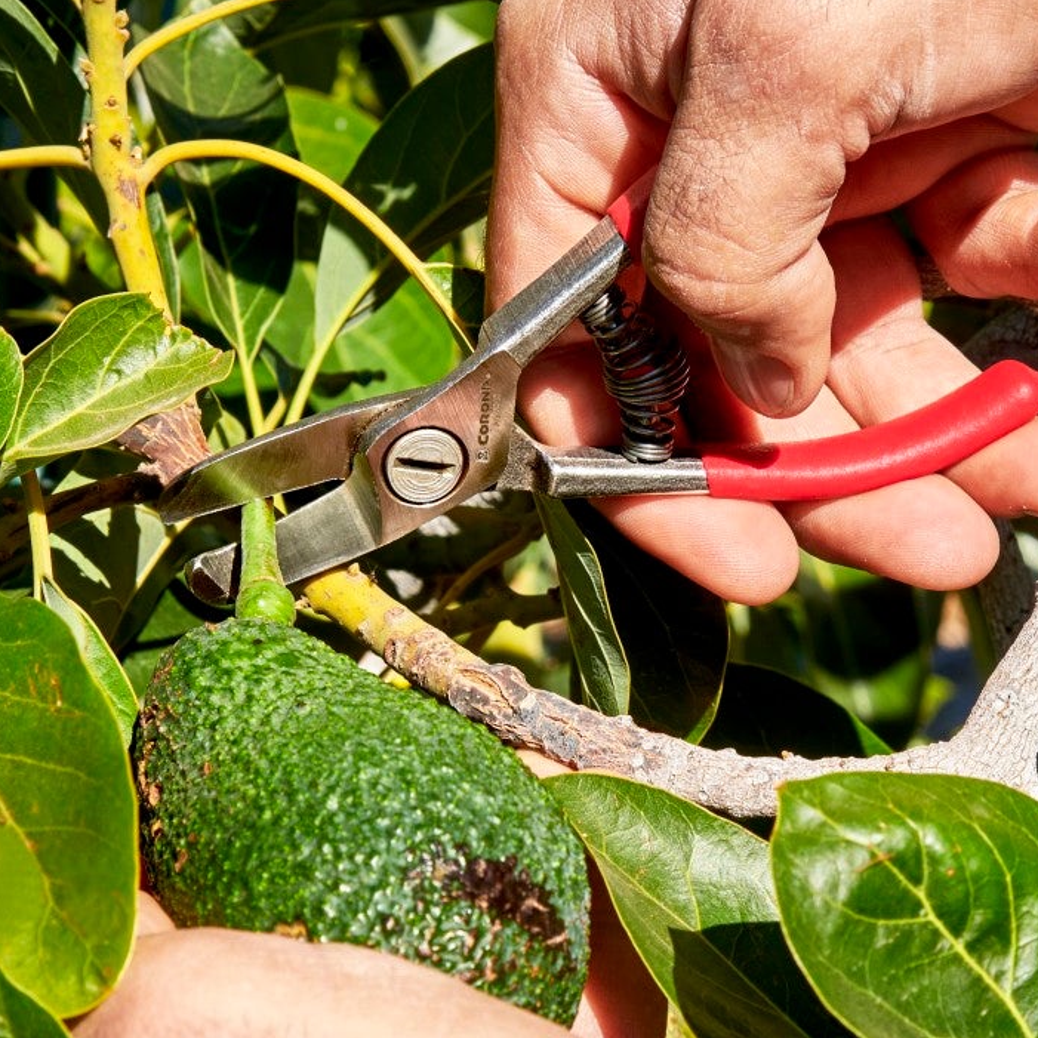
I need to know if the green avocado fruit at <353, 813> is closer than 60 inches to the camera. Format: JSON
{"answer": true}

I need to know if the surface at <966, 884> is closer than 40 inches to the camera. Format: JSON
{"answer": true}

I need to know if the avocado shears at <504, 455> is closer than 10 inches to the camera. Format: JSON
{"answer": false}

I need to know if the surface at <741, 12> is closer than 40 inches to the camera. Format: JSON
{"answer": true}

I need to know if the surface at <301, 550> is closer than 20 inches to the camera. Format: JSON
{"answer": false}

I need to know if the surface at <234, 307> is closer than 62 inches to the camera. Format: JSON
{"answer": true}

